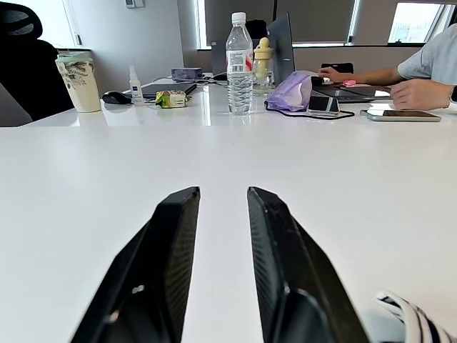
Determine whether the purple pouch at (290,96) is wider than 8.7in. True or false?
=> false
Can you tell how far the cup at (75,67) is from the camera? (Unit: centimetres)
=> 55.9
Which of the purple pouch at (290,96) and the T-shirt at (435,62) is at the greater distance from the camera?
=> T-shirt
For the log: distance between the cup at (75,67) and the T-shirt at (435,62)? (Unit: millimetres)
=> 1267
